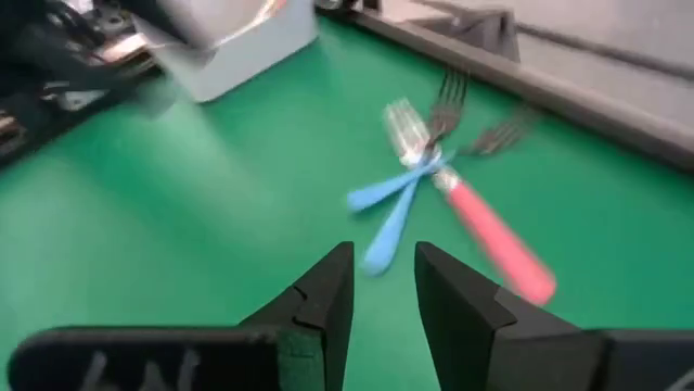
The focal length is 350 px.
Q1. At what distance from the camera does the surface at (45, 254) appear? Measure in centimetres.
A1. 33.1 centimetres

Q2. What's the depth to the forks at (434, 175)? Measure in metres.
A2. 0.293 metres

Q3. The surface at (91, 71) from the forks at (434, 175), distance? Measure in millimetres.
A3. 235 millimetres

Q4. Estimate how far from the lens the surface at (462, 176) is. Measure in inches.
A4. 11.3 inches

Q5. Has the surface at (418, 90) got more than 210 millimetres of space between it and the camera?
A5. yes

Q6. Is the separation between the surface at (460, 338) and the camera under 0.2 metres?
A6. yes

